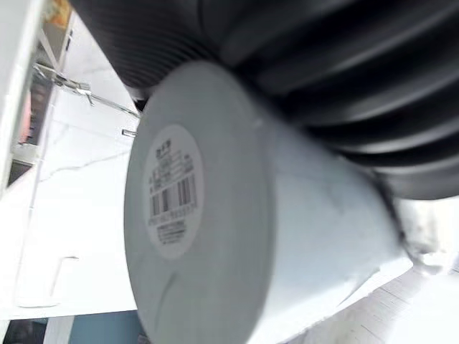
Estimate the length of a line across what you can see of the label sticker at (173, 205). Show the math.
Real size ≈ 4.5 cm
Opposite edges: (173, 125), (173, 258)
Size in pixels = 258 − 125 = 133 px
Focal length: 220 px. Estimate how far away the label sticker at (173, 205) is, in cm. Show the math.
Depth = focal length × real size / size in pixels = 220 × 4.5 / 133 = 7.4 cm
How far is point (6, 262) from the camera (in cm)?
77.3
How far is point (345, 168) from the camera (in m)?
0.064
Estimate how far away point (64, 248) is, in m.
0.923
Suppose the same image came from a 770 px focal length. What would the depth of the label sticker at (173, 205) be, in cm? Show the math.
Depth = focal length × real size / size in pixels = 770 × 4.5 / 133 = 26.1 cm
